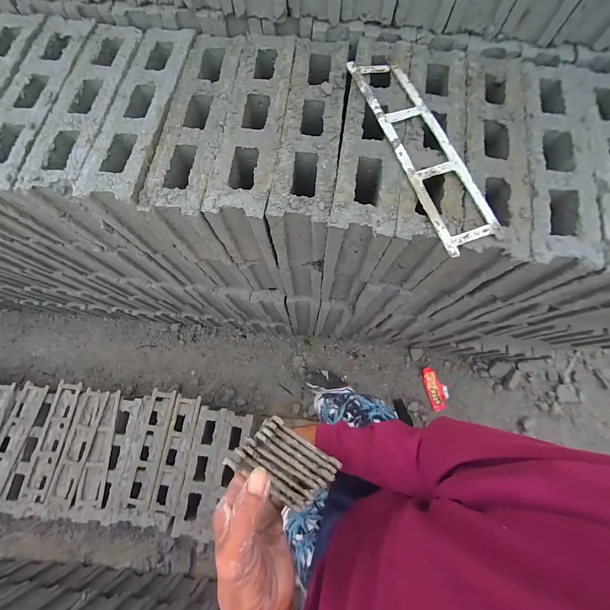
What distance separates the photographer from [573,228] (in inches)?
17.39

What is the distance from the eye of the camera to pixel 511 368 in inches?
53.43

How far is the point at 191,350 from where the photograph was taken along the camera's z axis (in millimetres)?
1400

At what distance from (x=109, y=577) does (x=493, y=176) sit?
5.672 ft

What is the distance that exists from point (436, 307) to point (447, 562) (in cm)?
57.9

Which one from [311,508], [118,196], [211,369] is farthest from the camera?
[211,369]

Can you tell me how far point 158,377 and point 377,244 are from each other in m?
1.295

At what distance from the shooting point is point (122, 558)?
1.170m

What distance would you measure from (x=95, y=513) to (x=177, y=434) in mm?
356

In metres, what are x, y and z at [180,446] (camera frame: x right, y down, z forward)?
(-0.445, 0.505, 1.040)

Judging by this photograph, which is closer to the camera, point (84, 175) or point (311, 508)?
point (84, 175)

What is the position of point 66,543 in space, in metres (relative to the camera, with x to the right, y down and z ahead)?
(-0.972, 0.974, 1.184)

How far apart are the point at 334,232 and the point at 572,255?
0.343 meters

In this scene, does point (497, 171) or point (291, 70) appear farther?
point (291, 70)

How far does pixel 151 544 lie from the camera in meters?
1.189

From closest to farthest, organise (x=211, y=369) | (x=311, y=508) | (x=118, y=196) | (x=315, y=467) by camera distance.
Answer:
(x=315, y=467) < (x=118, y=196) < (x=311, y=508) < (x=211, y=369)

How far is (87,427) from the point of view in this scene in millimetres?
1054

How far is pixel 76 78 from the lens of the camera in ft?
1.725

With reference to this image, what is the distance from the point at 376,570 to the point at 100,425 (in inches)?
45.62

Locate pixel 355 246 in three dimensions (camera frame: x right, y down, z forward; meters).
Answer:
(0.085, -0.098, 0.490)

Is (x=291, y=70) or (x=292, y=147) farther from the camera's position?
(x=291, y=70)

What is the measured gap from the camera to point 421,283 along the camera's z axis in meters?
0.572

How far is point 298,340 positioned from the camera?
139.5 cm
